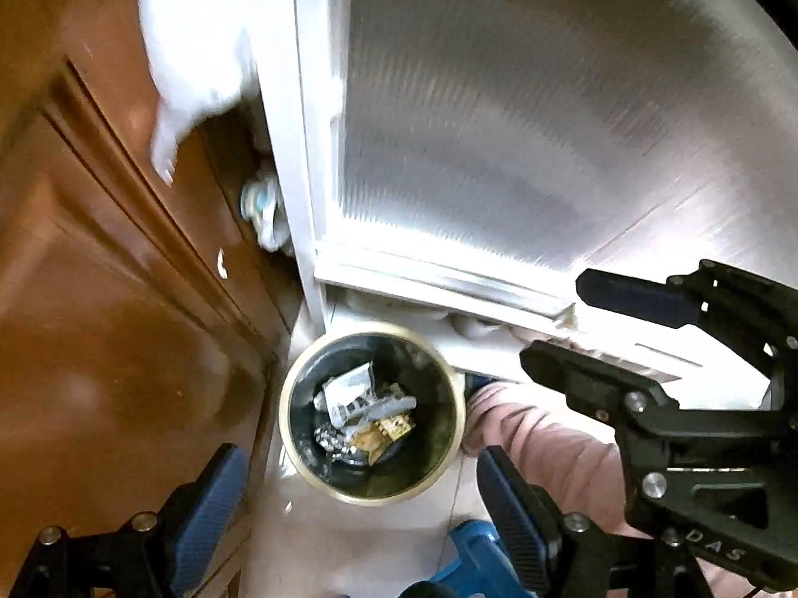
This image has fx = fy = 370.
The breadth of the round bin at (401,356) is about twenty-four centimetres.
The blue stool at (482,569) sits forty-nine centimetres from the camera.
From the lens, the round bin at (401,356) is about fifty-four centimetres away.
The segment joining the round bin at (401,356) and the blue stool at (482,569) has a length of thirty-eight centimetres.
